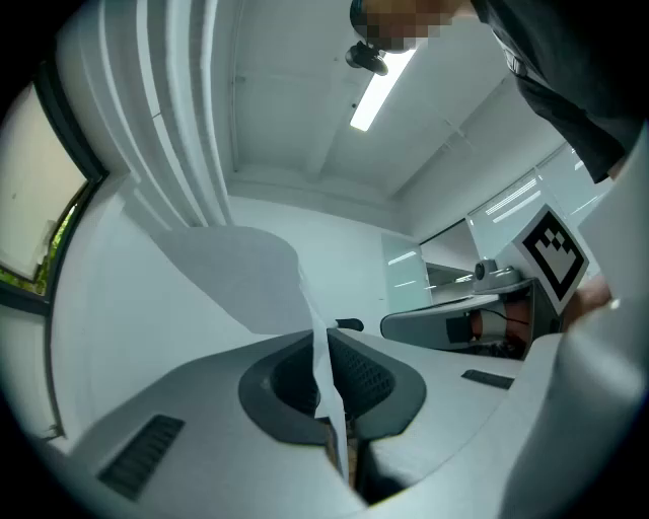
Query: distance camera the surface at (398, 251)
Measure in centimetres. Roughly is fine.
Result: 225 centimetres, roughly.
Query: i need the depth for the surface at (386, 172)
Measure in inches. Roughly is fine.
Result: 98 inches from the camera.
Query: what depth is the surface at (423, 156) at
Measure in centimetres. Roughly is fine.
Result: Close to 210 centimetres.
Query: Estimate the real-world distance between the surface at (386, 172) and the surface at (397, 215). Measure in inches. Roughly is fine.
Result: They're about 34 inches apart.
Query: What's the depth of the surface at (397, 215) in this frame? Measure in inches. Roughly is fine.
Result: Somewhere near 112 inches.
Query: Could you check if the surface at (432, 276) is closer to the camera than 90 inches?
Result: No.
